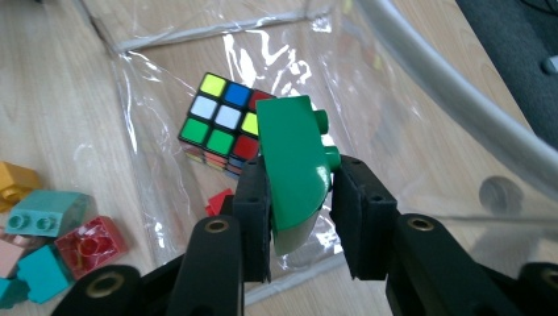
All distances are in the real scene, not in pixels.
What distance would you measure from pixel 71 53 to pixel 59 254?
0.567 ft

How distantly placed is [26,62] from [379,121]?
12.71 inches

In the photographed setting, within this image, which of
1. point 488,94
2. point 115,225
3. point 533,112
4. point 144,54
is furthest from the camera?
point 533,112

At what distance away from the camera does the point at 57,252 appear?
0.622ft

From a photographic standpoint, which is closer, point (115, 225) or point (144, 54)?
point (115, 225)

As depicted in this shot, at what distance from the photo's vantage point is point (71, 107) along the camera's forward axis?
240mm

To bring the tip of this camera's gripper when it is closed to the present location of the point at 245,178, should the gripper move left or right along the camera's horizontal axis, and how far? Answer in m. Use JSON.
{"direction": "left", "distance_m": 0.019}

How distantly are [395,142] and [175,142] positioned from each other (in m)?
0.21

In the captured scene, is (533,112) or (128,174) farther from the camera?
(533,112)

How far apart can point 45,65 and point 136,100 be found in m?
0.08

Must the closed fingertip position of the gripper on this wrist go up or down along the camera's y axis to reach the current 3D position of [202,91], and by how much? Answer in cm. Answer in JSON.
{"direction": "up", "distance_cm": 5.6}

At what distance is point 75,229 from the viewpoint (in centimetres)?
19.9

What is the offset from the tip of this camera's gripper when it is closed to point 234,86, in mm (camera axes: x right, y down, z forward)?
(-40, -61, 95)

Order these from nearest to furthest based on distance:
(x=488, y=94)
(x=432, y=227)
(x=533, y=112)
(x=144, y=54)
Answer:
(x=432, y=227)
(x=144, y=54)
(x=488, y=94)
(x=533, y=112)

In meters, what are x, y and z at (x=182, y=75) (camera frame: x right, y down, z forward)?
(-0.088, -0.077, 0.263)

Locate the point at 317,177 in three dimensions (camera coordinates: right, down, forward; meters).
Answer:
(0.013, 0.006, 0.092)

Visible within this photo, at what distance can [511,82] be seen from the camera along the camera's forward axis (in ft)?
3.94

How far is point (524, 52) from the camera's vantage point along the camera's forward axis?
125.6cm

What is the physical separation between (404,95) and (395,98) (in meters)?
0.01

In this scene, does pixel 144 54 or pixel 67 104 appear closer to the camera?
pixel 67 104

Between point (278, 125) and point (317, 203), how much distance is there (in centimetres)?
3.1

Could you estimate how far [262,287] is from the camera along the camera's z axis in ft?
0.75

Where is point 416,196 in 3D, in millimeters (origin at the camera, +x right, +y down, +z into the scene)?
(134, 36, 275)

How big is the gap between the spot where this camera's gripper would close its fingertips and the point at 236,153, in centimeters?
9.3

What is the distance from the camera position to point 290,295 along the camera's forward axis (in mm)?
234

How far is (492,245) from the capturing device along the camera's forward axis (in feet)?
0.91

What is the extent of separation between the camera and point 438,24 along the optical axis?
33.2 centimetres
